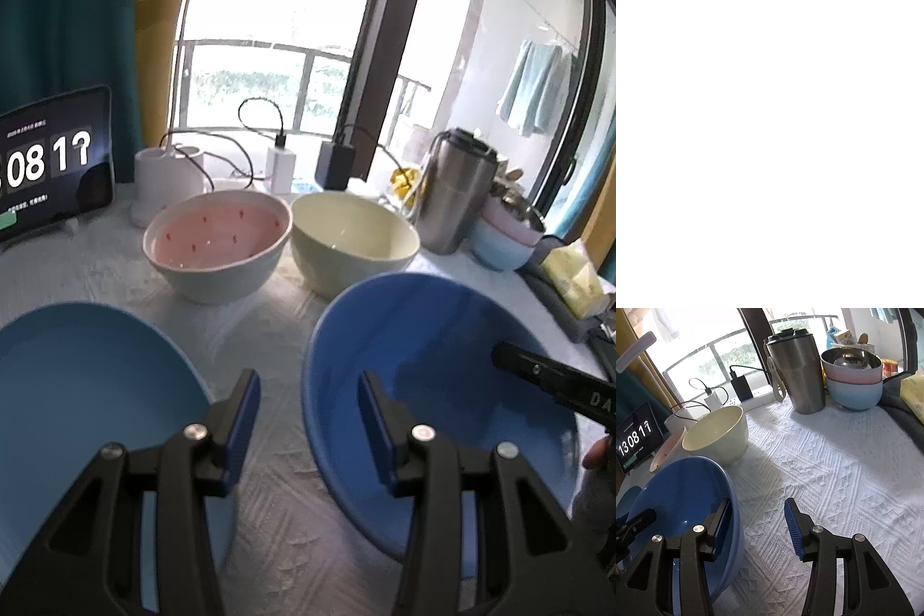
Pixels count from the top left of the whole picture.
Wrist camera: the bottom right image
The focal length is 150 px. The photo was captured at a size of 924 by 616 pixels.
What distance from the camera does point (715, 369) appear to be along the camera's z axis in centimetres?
152.0

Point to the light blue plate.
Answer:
[626, 500]

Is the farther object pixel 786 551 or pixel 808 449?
pixel 808 449

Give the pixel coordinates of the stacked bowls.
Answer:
(853,377)

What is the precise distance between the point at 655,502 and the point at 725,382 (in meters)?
1.960

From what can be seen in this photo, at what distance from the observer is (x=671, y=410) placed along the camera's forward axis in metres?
0.353

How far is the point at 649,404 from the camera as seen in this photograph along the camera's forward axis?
1.102 feet

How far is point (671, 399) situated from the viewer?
0.372 m

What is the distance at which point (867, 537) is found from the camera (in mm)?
110

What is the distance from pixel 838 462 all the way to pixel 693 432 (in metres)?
0.252

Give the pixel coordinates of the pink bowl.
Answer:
(666, 452)

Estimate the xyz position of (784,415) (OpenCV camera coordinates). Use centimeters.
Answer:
(3.1, -9.6, 29.3)

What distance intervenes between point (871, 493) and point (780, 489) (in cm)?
11.6

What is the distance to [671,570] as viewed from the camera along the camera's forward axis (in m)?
0.050

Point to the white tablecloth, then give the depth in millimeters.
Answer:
(843, 474), 168 millimeters

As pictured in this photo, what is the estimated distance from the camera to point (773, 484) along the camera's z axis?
19.2 cm

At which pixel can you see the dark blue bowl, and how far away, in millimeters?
(684,497), 160 millimeters

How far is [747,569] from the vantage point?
12.4cm

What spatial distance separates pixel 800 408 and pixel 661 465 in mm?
281

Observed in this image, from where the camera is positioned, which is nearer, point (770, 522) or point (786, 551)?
point (786, 551)

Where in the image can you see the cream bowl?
[717,436]

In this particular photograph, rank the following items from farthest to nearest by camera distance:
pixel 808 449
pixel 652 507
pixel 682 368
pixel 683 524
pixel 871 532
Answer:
pixel 682 368, pixel 808 449, pixel 683 524, pixel 652 507, pixel 871 532

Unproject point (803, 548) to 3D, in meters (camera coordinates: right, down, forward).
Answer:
(0.019, 0.047, 0.069)
